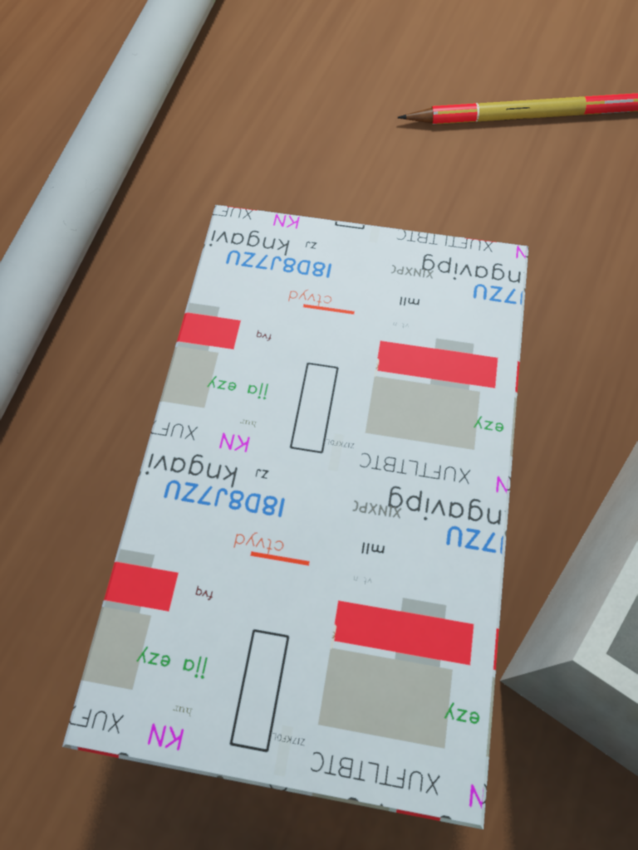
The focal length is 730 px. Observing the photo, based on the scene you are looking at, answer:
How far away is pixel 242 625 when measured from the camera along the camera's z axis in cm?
17.7

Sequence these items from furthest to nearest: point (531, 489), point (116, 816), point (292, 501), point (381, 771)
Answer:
point (531, 489)
point (116, 816)
point (292, 501)
point (381, 771)

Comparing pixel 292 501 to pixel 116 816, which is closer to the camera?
pixel 292 501

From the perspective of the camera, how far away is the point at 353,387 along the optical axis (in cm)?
20.1

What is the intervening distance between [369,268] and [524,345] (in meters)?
0.089

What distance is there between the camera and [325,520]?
0.612 feet

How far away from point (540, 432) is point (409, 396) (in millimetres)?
84

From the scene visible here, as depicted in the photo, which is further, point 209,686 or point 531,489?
point 531,489

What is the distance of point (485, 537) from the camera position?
0.604 feet

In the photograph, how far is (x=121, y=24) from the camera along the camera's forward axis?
34.5 cm

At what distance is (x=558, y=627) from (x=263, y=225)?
143mm

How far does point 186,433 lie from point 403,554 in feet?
0.215

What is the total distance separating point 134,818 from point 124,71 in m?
0.275

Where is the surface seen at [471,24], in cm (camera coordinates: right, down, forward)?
(7.1, -18.8, 34.2)

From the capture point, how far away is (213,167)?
1.022 feet

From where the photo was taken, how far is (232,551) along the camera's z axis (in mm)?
184

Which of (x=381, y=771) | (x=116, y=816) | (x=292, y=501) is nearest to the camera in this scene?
(x=381, y=771)

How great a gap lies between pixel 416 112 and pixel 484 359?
161 mm

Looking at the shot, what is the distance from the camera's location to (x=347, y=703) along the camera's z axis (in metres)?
0.170

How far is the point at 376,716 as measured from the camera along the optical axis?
0.552ft

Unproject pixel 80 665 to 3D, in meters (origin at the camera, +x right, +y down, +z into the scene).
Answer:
(-0.077, 0.077, 0.234)

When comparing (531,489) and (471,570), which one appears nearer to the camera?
(471,570)

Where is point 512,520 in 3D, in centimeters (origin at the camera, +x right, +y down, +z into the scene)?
(6.7, 3.3, 25.1)
